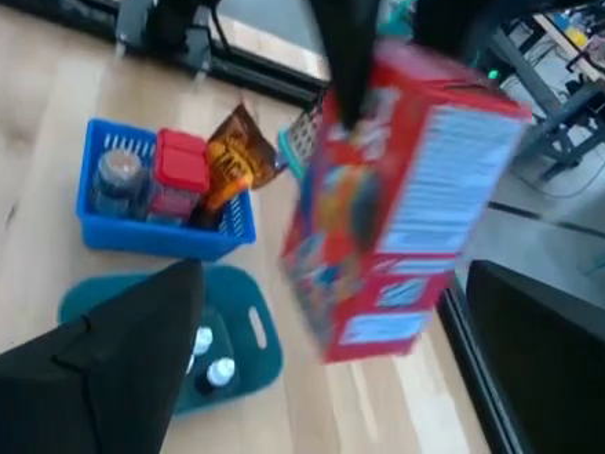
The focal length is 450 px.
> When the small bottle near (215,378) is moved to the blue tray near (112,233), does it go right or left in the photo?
Left
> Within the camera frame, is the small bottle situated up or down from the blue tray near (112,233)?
Down
